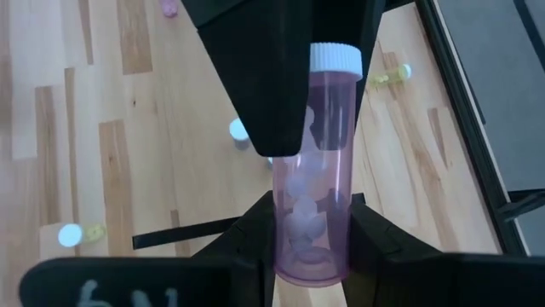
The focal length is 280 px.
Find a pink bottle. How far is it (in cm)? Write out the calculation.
Position in the image: (312, 174)
Edges: (305, 286), (322, 43)
Size in pixels = sqrt((322 - 305)^2 + (286 - 43)^2) = 244 px
Physical size: about 6.7 cm
Depth = focal length * physical size / size in pixels = 280 * 6.7 / 244 = 7.7 cm
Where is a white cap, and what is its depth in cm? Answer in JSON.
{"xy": [335, 56], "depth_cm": 7.7}
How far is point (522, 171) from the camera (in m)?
1.48
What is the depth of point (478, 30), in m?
1.67
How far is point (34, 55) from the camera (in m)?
0.44
